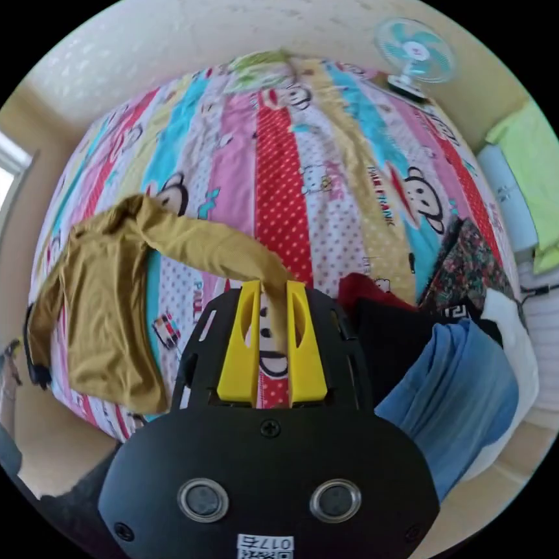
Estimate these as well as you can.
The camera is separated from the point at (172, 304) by 33.6 cm.
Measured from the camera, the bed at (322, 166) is 35.7 cm away.
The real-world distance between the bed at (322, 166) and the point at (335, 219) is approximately 13.8 cm.
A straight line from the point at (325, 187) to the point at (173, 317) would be 41.5 cm long.
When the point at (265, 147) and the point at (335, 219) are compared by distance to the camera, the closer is the point at (335, 219).
